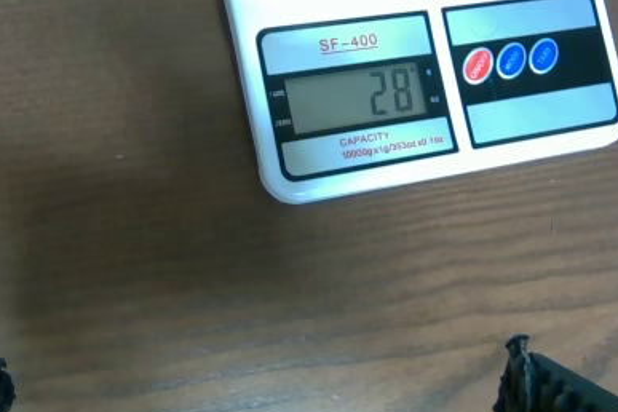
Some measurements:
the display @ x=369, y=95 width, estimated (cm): 1.9
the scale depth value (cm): 19.4
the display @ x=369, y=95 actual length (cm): 5.1
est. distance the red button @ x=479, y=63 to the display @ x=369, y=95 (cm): 4.7
